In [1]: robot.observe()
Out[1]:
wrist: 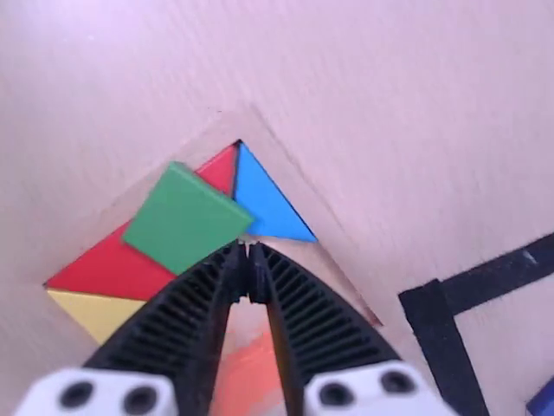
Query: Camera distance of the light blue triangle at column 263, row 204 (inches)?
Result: The camera is separated from the light blue triangle at column 263, row 204 by 6 in.
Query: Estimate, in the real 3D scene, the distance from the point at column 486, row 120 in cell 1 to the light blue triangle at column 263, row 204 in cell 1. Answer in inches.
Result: The light blue triangle at column 263, row 204 in cell 1 lies at a distance from the point at column 486, row 120 in cell 1 of about 4 in.
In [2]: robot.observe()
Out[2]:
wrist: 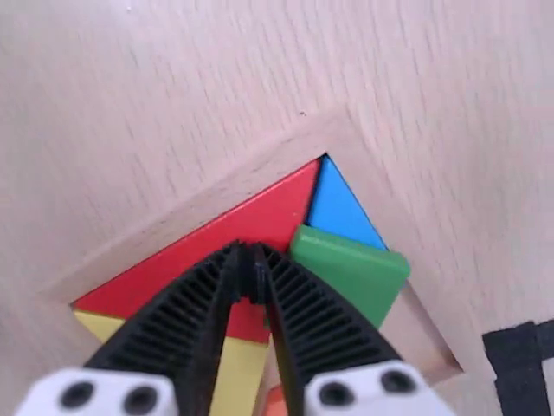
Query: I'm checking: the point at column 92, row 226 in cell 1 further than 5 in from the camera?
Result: yes
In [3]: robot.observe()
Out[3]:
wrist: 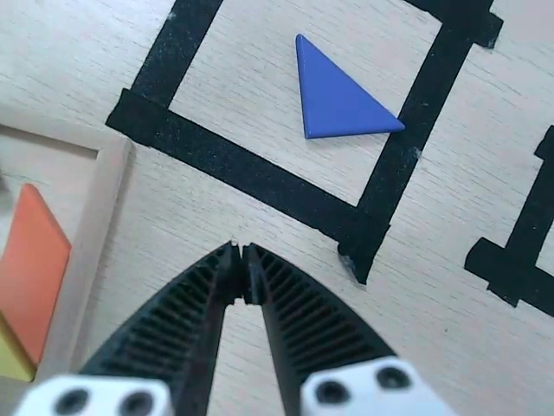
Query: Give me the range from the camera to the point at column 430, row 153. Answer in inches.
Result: Relative to the camera, the point at column 430, row 153 sits at a depth of 8 in.
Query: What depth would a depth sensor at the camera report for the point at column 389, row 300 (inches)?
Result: The depth of the point at column 389, row 300 is 8 in.
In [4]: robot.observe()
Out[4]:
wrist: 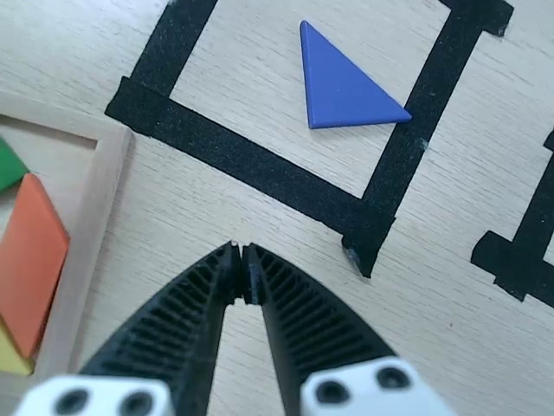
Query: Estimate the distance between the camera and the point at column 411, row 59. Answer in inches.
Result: Looking through the camera, the point at column 411, row 59 is about 7 in away.
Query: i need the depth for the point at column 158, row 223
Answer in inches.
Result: The distance from the camera to the point at column 158, row 223 is 7 in.
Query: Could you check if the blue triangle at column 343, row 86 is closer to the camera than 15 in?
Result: yes
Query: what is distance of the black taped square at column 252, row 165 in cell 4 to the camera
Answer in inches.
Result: Judging by eye, the black taped square at column 252, row 165 in cell 4 is 7 in from the camera.
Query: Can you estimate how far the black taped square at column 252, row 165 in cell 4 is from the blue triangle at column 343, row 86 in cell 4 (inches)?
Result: The distance from the blue triangle at column 343, row 86 in cell 4 to the black taped square at column 252, row 165 in cell 4 is 2 in.
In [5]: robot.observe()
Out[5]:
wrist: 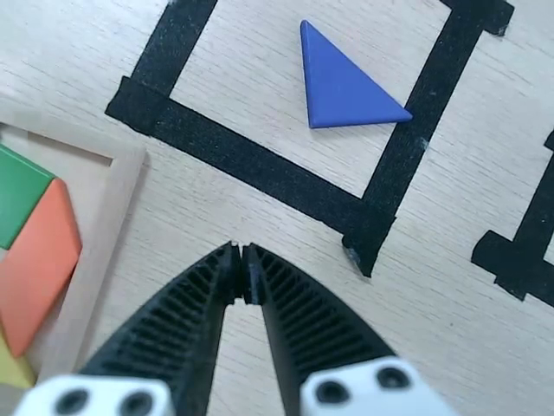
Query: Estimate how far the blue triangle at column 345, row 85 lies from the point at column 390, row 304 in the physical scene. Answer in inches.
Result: From the point at column 390, row 304 to the blue triangle at column 345, row 85 it is 4 in.
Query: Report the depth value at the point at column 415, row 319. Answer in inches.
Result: The scene depth at the point at column 415, row 319 is 7 in.
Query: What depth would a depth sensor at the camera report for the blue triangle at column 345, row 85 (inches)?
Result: In camera coordinates, the blue triangle at column 345, row 85 has a depth of 7 in.
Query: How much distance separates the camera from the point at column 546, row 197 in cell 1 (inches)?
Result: The point at column 546, row 197 in cell 1 has a depth from the camera of 7 in.
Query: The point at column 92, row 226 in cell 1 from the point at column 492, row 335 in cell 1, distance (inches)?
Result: distance from the point at column 92, row 226 in cell 1 to the point at column 492, row 335 in cell 1 is roughly 7 in
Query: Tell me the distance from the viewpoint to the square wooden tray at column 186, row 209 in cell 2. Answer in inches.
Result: The depth of the square wooden tray at column 186, row 209 in cell 2 is 5 in.
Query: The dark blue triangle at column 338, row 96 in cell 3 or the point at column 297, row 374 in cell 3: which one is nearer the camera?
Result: Between the dark blue triangle at column 338, row 96 in cell 3 and the point at column 297, row 374 in cell 3, the one closer to the camera is the point at column 297, row 374 in cell 3.
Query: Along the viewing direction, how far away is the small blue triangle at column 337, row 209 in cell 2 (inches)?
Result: From where the picture was taken, the small blue triangle at column 337, row 209 in cell 2 is about 5 in away.
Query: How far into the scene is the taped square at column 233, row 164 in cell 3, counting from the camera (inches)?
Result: Relative to the camera, the taped square at column 233, row 164 in cell 3 sits at a depth of 7 in.
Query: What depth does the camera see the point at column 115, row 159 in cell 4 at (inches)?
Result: The depth of the point at column 115, row 159 in cell 4 is 7 in.
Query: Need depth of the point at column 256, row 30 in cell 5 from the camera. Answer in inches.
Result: Seen from the camera, the point at column 256, row 30 in cell 5 lies at a depth of 7 in.
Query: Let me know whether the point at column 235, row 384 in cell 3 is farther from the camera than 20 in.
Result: no
